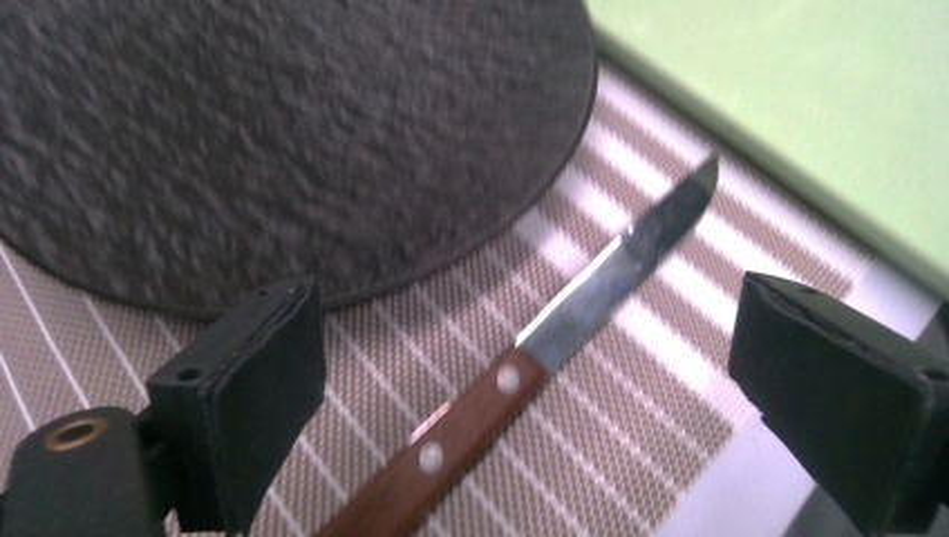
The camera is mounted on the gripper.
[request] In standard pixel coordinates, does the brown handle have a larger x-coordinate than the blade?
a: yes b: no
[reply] b: no
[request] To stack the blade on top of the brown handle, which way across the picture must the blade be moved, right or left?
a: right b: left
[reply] b: left
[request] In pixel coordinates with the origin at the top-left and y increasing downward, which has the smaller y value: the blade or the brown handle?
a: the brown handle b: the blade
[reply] b: the blade
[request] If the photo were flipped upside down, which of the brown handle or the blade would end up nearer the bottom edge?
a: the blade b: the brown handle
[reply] a: the blade
